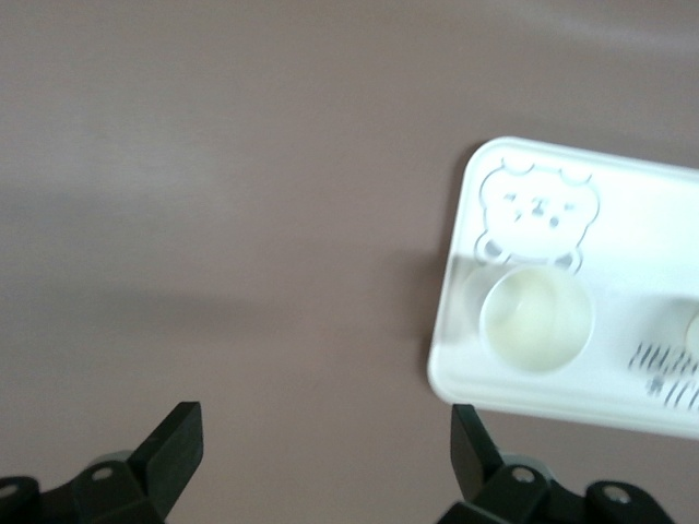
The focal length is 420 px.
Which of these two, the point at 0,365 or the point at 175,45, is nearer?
the point at 175,45

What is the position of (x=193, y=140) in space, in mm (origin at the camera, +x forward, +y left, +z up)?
(334, 126, 100)

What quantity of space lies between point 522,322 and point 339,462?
0.20 m

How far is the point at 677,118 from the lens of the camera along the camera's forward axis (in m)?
0.35

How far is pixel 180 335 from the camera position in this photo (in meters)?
0.35

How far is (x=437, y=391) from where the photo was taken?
35.5 centimetres

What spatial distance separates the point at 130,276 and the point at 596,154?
39.5cm

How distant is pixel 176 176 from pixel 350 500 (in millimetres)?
315

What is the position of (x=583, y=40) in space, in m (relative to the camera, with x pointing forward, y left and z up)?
(0.337, -0.185, 0.182)

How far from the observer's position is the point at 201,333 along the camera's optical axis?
0.35 metres

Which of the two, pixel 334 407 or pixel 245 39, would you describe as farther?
pixel 334 407

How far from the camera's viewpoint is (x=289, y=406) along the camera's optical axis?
0.36 metres

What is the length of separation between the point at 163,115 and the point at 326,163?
0.436 feet

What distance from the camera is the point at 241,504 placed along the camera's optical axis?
371 mm

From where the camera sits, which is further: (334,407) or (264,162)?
(334,407)

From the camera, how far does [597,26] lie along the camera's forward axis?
33.6 cm

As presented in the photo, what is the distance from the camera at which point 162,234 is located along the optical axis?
34.1cm

